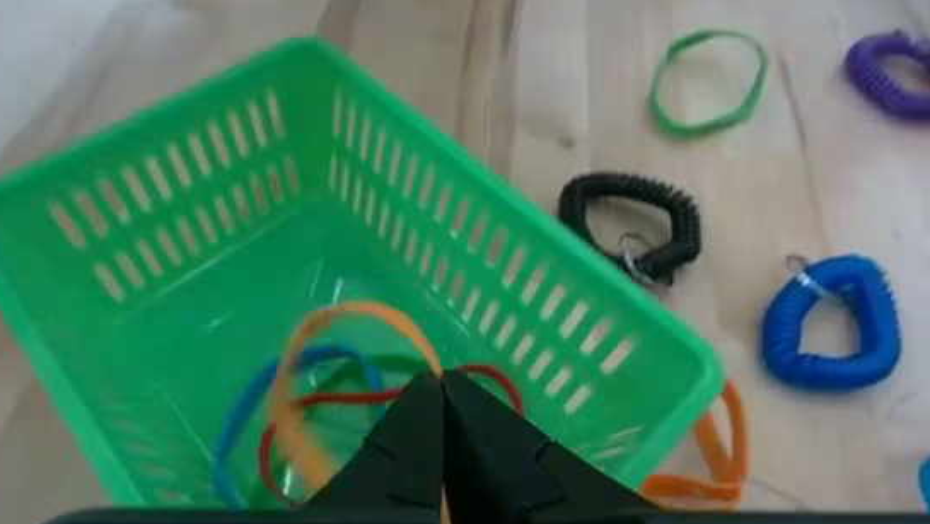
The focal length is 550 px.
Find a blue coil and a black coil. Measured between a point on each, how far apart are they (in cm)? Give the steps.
Blue coil: at (847, 275), depth ≈ 19.1 cm
Black coil: at (592, 186), depth ≈ 21.0 cm
Gap in the image plane ≈ 8.9 cm
Depth gap = 21.0 - 19.1 = 1.9 cm
Distance = √(gap in the image plane² + depth gap²) = √(8.9² + 1.9²) = 9.1 cm
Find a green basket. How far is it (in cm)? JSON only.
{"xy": [277, 198], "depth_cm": 19.7}
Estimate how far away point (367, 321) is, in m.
0.179
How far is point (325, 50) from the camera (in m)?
0.169
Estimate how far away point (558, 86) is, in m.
0.253
